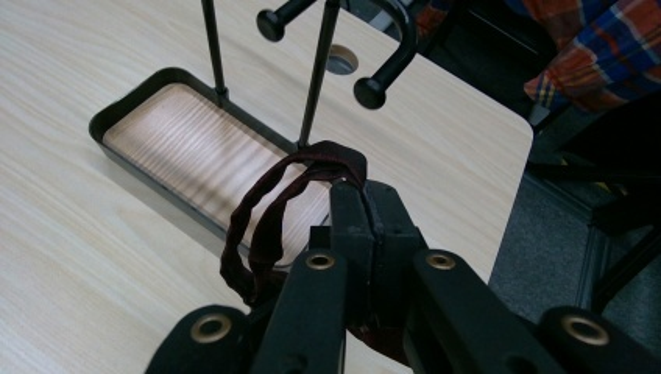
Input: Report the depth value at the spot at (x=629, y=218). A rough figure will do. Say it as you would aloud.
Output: One hundred eleven centimetres.
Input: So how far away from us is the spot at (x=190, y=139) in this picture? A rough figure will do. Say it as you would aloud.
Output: Thirty centimetres.
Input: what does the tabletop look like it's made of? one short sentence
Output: It looks like light wood or wood-effect laminate.
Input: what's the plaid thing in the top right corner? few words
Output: orange and blue plaid fabric, probably a shirt
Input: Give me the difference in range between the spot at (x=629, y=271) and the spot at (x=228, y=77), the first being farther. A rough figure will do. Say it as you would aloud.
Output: Sixty-five centimetres.
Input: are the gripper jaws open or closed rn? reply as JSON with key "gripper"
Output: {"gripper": "closed"}
